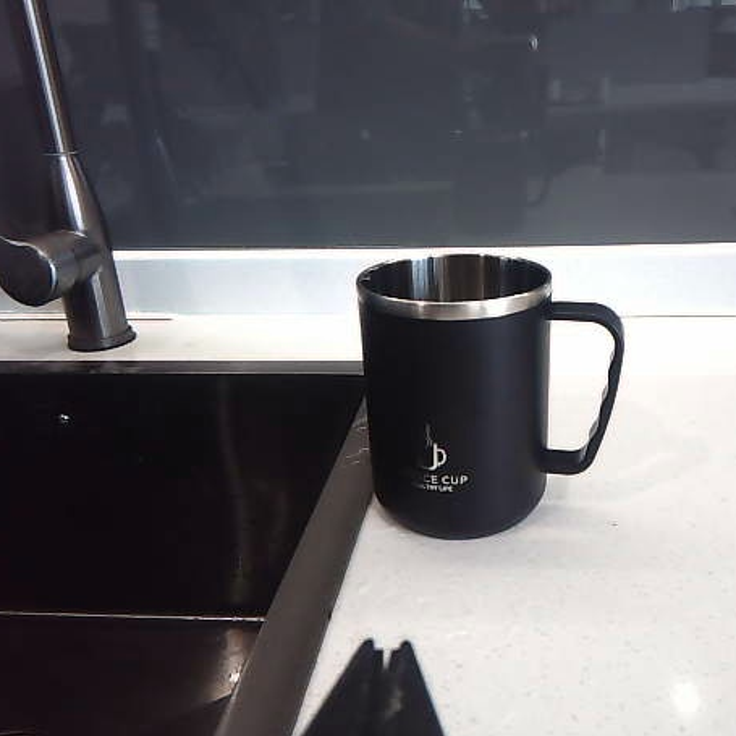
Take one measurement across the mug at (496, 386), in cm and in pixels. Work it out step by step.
Physical size ≈ 12.2 cm
Edge pixels: (486, 257), (507, 527)
Size in the image = sqrt((507 - 486)^2 + (527 - 257)^2) = 271 px
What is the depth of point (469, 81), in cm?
56.6
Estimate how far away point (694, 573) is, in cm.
29.9
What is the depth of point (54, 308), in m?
0.618
